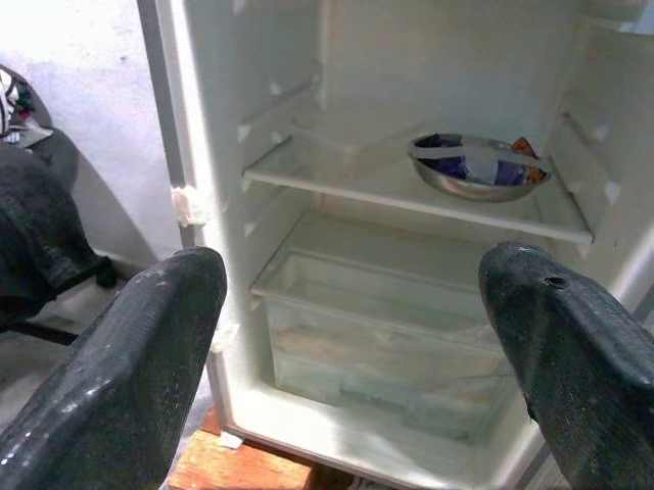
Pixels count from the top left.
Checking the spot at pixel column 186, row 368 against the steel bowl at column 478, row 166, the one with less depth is the spot at pixel column 186, row 368.
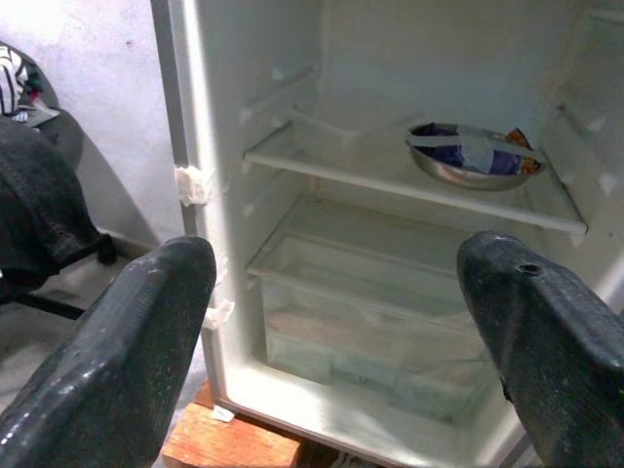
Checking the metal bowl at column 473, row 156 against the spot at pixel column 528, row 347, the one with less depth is the spot at pixel column 528, row 347.
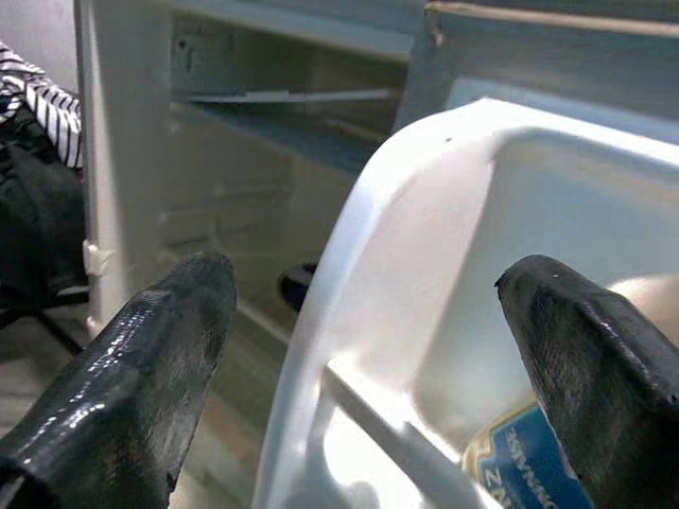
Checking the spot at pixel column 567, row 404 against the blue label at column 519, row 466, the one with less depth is the spot at pixel column 567, row 404.
